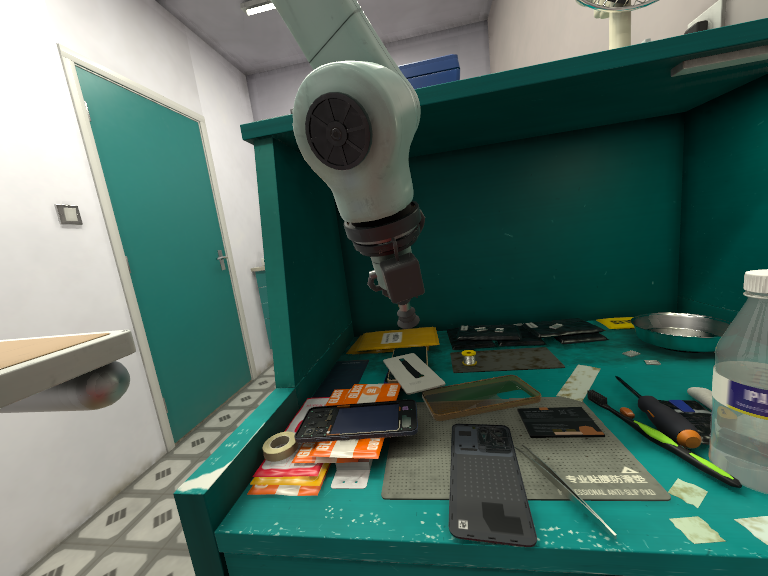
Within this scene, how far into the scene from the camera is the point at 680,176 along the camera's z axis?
0.691 meters

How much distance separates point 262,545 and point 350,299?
1.974 ft

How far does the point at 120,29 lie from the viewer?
1667 millimetres

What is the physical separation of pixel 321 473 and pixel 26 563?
1637 mm

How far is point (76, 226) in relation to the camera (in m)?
1.371

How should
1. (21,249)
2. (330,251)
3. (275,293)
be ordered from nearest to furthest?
(275,293)
(330,251)
(21,249)

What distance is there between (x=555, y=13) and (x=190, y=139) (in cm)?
221.9

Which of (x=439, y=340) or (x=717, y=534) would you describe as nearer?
(x=717, y=534)

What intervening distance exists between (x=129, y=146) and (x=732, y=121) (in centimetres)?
235.2

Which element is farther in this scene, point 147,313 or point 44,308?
point 147,313

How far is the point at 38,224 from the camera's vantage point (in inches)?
48.77

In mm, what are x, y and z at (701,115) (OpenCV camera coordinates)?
(655, -356, 630)

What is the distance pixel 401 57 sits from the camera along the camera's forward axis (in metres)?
2.625

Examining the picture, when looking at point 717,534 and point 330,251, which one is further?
point 330,251

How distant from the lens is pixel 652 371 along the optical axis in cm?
50.7

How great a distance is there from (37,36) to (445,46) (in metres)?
2.541

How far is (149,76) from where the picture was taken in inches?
71.66

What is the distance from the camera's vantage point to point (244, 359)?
245.3cm

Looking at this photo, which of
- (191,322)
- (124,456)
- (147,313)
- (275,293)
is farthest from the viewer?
(191,322)

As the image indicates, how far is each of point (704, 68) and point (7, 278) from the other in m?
1.995

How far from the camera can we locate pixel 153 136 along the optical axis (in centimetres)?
181.5

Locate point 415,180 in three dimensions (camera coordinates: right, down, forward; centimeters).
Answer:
(8.0, -27.3, 77.8)

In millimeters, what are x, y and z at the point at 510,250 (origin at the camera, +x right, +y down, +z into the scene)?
(321, -95, 775)
